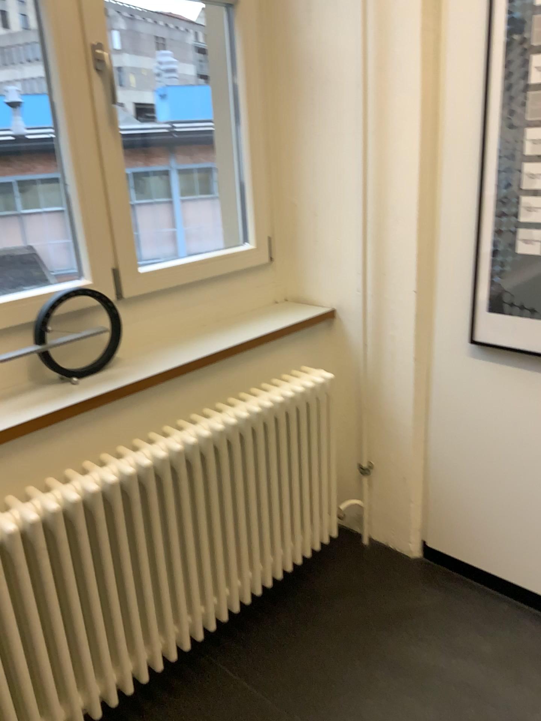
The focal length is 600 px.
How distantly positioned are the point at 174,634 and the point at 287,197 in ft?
4.54

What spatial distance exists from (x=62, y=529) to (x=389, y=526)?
1253 mm

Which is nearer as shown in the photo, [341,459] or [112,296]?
[112,296]

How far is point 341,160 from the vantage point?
184 cm

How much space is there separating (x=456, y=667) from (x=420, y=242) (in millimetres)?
1209

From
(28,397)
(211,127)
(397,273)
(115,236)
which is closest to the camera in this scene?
(28,397)

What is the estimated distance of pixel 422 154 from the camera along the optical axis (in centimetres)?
169

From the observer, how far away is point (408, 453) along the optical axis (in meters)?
2.02

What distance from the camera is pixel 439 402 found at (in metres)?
1.89

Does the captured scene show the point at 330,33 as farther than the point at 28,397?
Yes

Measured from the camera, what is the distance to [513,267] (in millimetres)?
1567

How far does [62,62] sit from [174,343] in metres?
0.80

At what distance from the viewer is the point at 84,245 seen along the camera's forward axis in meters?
1.58

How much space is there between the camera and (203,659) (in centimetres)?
175

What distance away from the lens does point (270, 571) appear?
1929 mm

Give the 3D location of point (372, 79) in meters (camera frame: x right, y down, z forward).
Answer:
(0.29, -0.77, 1.70)

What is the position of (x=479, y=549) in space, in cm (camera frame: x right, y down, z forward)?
(68, 63, 194)

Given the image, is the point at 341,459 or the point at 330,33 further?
the point at 341,459

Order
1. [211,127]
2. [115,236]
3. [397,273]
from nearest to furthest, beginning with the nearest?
[115,236] < [397,273] < [211,127]

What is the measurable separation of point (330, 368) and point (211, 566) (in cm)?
76

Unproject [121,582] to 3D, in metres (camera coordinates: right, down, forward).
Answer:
(-0.35, 0.55, 1.44)

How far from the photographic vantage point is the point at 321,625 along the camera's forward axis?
185 cm

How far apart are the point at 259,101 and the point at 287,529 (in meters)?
1.39
